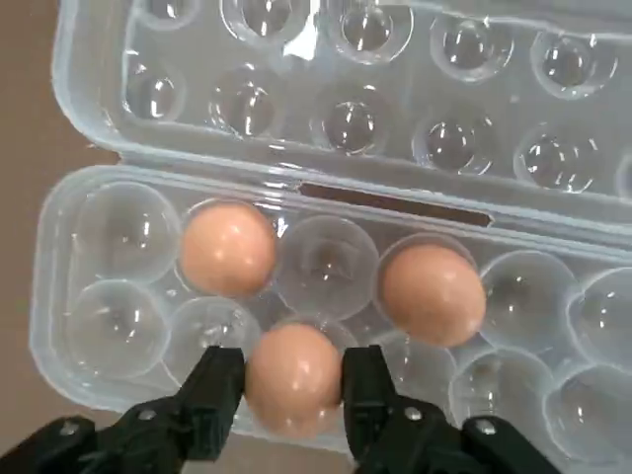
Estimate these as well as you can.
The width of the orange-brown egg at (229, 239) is 0.040 m.
